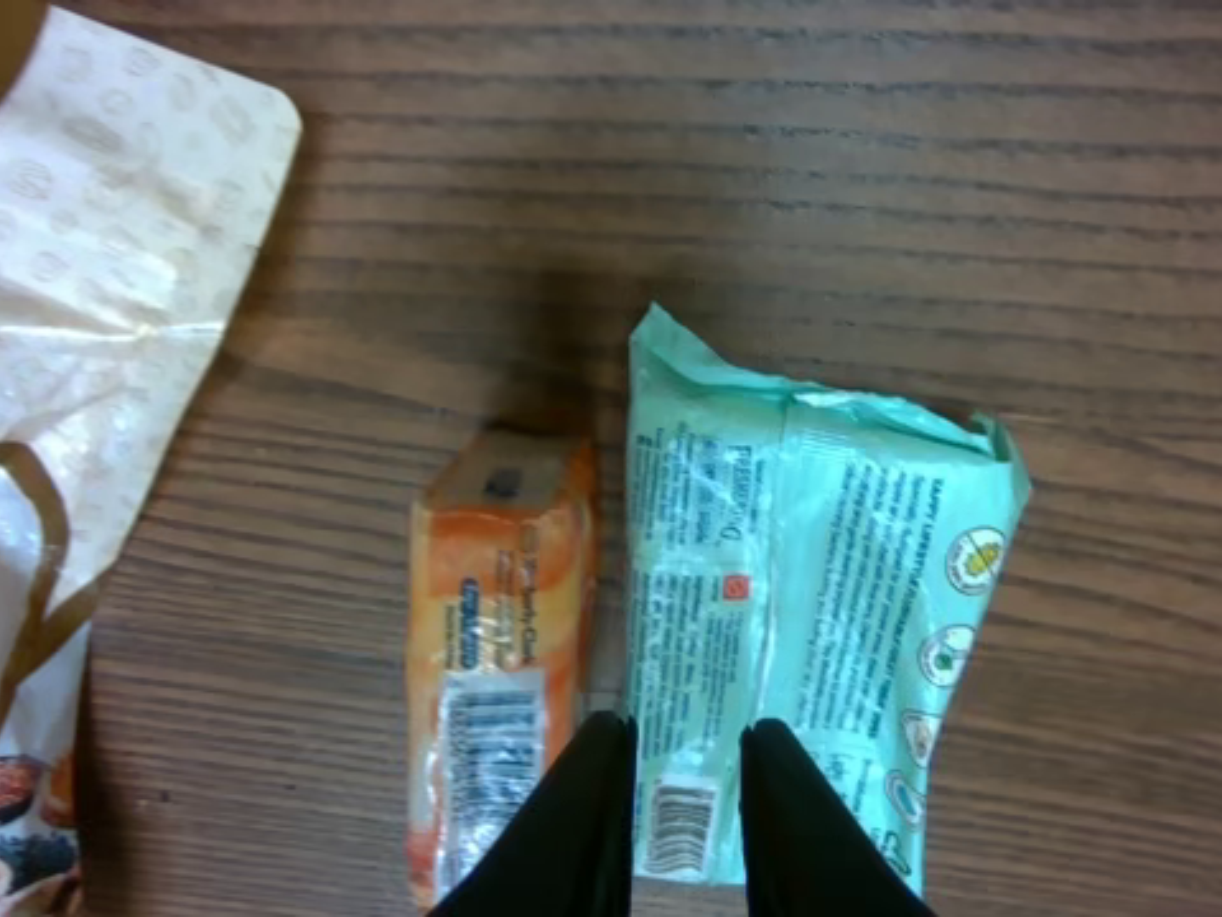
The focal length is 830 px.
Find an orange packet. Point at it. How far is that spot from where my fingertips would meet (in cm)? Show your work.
Where the fingertips would meet: pixel (694, 758), depth: about 9.5 cm
Orange packet: pixel (502, 666), depth: about 12.7 cm
Ahead = object depth - fingertip depth = 12.7 - 9.5 = 3.2 cm
Right of the fingertips: about -2.9 cm
Down from the fingertips: about -0.2 cm
Straight-line distance = sqrt(ahead^2 + right^2 + down^2) = sqrt(3.2^2 + (-2.9)^2 + (-0.2)^2) = 4.3 cm
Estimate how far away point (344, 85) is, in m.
0.157
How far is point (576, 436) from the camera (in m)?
0.172
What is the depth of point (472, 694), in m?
0.127
